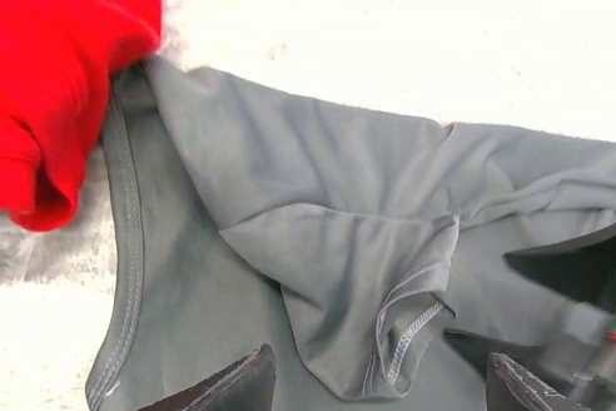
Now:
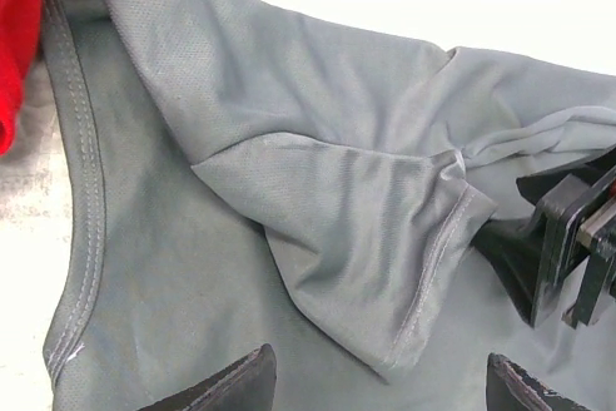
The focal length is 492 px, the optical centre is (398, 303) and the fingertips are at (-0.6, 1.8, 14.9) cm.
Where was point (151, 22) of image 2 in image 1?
[191, 113]
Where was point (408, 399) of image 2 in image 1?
out of view
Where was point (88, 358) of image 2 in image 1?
[123, 395]
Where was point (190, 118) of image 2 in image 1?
[220, 192]
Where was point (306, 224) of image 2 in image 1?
[314, 283]
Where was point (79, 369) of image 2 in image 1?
[115, 403]
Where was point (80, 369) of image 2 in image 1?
[116, 403]
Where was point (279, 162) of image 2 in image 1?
[295, 228]
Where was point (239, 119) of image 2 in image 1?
[262, 192]
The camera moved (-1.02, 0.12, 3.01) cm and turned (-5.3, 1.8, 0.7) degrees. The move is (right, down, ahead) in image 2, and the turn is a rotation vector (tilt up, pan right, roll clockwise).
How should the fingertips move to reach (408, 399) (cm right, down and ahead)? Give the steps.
Match in image 1: out of view, so can't triangulate
Depth ≈ 29.4 cm
Right of the camera = (x - centre x) × depth / focal length = (408 - 398) × 29.4 / 492 = 0.6 cm
Down from the camera = (y - centre y) × depth / focal length = (399 - 303) × 29.4 / 492 = 5.7 cm
Offset = (right, down, depth) - fingertips = (0.6, 5.7, 29.4) - (-0.6, 1.8, 14.9) = (1.2, 3.9, 14.5) cm
Between the fingers? no
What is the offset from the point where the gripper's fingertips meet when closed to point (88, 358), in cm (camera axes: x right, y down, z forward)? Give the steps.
Match in image 1: (123, 395)
Lens distortion: small
Corrected for the turn = (123, 395) rotated by (5.3, -1.8, -0.7) degrees = (107, 353)
Parallax in x = 107 - 88 = 19 px
Pixels from centre = 107 - 398 = -291 px
Depth = (focal length × move right - pixels from centre × move ahead) / parallax = (492 × (-1.02) - (-291) × 3.01) / 19 = (-501.84 - (-875.91)) / 19 = 374.07 / 19 = 19.7 cm
Right of the camera ≈ -12.6 cm
Down from the camera ≈ 2.2 cm
Offset = (right, down, depth) - fingertips = (-12.6, 2.2, 19.7) - (-0.6, 1.8, 14.9) = (-12.0, 0.4, 4.8) cm
Between the fingers? no
